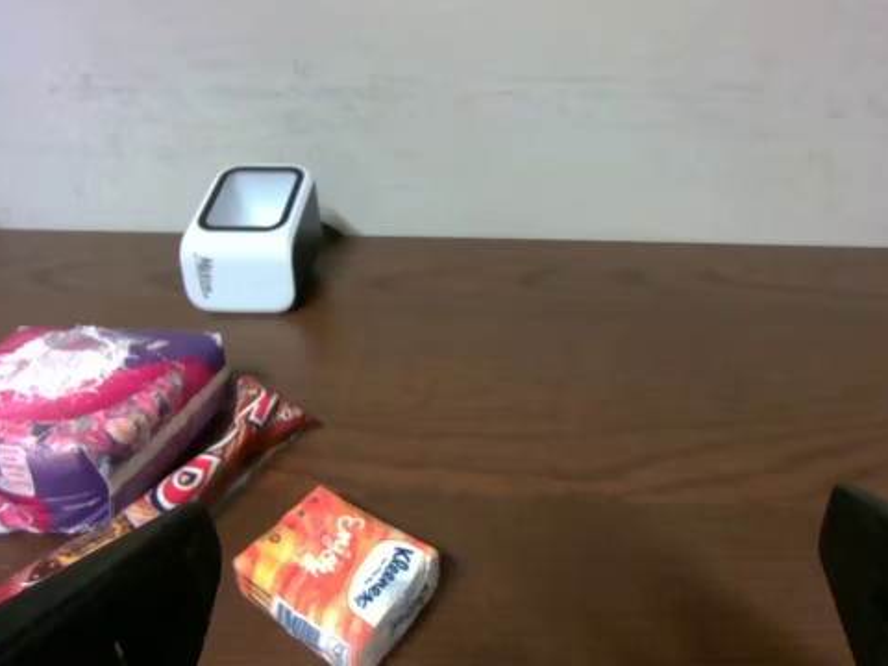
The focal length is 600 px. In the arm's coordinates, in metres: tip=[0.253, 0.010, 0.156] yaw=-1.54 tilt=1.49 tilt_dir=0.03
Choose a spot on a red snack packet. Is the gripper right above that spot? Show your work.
Red snack packet: pixel (267, 417)
Spot straight below the gripper: below the picture
Gap right in the picture ≈ -0.133 m
Gap up in the picture ≈ 0.196 m
Picture right, in the arm's axes = (cos(yaw), sin(yaw)) = (cos(-1.54), sin(-1.54)) = (0.031, -1.000)
Picture up, in the arm's axes = (-sin(yaw), cos(yaw)) = (1.000, 0.031)
Move = gap right × picture right + gap up × picture up = -0.133 × (0.031, -1.000) + 0.196 × (1.000, 0.031) = (0.192, 0.139) m
New position = tip + move = (0.253, 0.010) + (0.192, 0.139) = (0.445, 0.149) m
Length of the move = √(0.192² + 0.139²) = 0.237 m
Lined up (within 0.02 m)? 0.237 ≥ 0.02, so no
